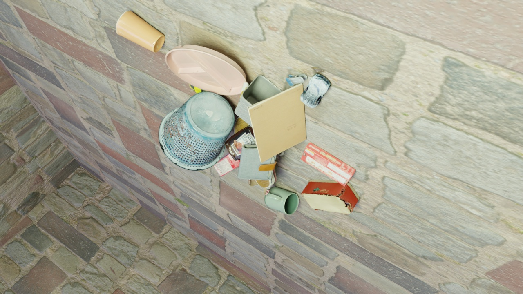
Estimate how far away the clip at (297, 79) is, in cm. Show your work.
Edges: (286, 81), (307, 75)
Actual size ≈ 5.1 cm
Size in the image = √((307 - 286)² + (81 - 75)²) = 22 px
Focal length ≈ 370 px
Depth = focal length · actual size / size in the image = 370 · 5.1 / 22 = 85.8 cm
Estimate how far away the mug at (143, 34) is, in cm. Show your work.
Edges: (118, 19), (163, 43)
Actual size ≈ 15.1 cm
Size in the image = √((163 - 118)² + (43 - 19)²) = 51 px
Depth = focal length · actual size / size in the image = 370 · 15.1 / 51 = 109.5 cm
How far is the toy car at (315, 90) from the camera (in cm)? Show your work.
Edges: (324, 75), (306, 105)
Actual size ≈ 8.2 cm
Size in the image = √((324 - 306)² + (105 - 75)²) = 35 px
Depth = focal length · actual size / size in the image = 370 · 8.2 / 35 = 86.7 cm
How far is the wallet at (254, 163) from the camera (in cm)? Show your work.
Edges: (239, 162), (275, 162)
Actual size ≈ 10.4 cm
Size in the image = 275 - 239 = 36 px
Depth = focal length · actual size / size in the image = 370 · 10.4 / 36 = 106.9 cm
